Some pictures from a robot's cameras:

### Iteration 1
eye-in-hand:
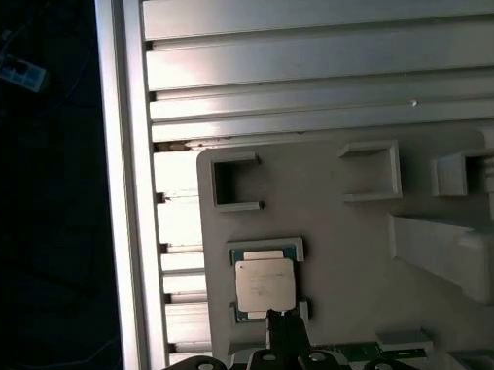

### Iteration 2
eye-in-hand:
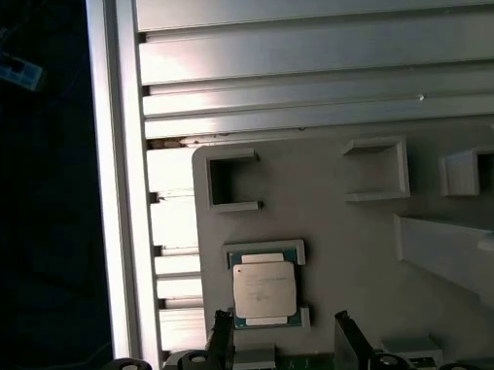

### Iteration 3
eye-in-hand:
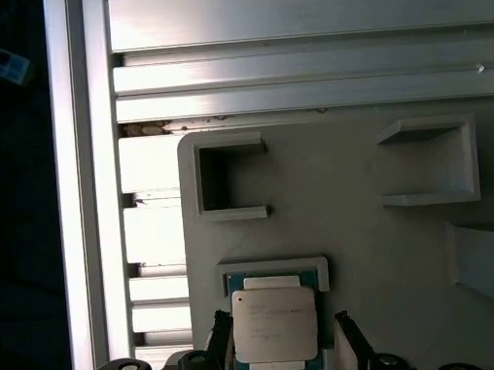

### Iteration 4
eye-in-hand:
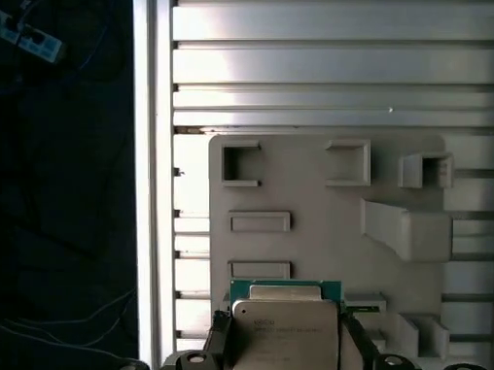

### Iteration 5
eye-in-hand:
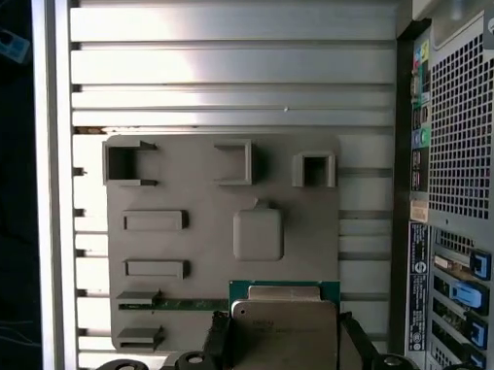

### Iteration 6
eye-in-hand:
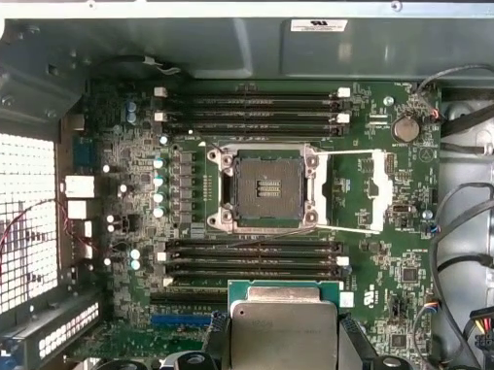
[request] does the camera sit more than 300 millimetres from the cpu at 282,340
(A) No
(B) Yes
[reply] A
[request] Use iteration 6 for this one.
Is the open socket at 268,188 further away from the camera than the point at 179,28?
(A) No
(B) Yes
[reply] B
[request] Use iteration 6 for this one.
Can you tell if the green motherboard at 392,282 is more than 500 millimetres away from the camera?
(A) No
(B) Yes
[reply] A
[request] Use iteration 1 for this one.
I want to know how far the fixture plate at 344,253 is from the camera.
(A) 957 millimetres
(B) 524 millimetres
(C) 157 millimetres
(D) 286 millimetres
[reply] D
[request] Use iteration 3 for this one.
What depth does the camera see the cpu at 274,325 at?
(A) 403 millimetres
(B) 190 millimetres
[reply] B
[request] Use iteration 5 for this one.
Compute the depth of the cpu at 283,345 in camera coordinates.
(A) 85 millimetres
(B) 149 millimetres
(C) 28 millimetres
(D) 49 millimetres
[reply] B
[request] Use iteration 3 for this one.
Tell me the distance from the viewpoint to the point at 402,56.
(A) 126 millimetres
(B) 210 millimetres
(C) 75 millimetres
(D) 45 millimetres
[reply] B
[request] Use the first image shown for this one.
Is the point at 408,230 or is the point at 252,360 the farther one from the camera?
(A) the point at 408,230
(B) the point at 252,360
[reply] A
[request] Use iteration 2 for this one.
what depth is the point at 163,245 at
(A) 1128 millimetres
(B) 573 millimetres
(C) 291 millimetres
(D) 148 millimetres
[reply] C
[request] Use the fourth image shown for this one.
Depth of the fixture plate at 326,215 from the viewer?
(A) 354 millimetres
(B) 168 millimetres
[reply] A
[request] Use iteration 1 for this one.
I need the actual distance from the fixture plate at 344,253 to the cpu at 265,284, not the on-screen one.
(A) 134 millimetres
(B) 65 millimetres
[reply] B
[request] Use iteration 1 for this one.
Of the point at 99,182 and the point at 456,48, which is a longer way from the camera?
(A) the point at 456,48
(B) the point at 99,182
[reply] B
